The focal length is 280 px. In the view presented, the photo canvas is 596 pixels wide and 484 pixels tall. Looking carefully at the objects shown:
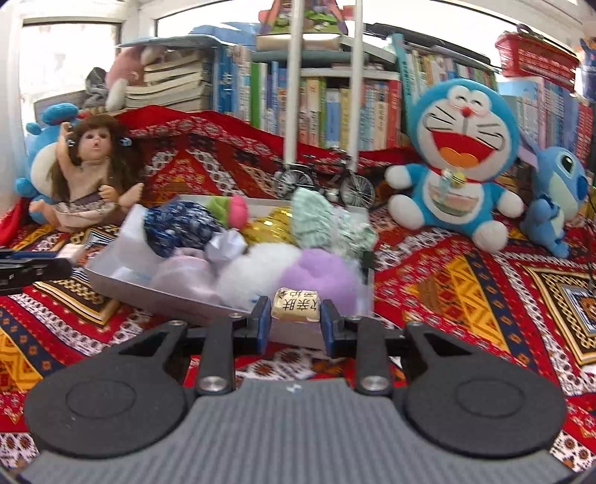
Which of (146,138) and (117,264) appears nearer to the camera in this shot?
(117,264)

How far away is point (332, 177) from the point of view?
47.3 cm

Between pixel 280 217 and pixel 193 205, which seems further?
pixel 280 217

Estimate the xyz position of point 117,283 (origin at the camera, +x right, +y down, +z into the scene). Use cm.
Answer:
(-17.6, 4.5, 23.2)

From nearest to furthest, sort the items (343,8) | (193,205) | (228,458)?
(228,458) → (193,205) → (343,8)

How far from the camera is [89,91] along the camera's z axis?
1.646 ft

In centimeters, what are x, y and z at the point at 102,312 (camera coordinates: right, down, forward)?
(-20.3, 7.9, 23.5)

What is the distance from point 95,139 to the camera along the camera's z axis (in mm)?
370

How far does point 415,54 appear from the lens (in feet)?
1.341

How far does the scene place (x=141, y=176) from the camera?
1.604 feet

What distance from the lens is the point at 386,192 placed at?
0.494 metres

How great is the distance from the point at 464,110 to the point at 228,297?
0.362m

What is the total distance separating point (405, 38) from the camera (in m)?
0.394

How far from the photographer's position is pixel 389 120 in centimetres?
45.0

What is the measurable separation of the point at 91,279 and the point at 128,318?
71mm

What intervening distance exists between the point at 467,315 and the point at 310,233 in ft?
0.620

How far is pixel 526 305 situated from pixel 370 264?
0.208 meters

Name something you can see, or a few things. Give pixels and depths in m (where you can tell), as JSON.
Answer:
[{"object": "small gold-wrapped packet", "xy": [296, 308], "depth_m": 0.140}, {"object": "Stitch plush", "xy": [559, 197]}, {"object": "purple pompom", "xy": [317, 274], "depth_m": 0.229}, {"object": "Doraemon plush", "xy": [458, 160], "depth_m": 0.323}]
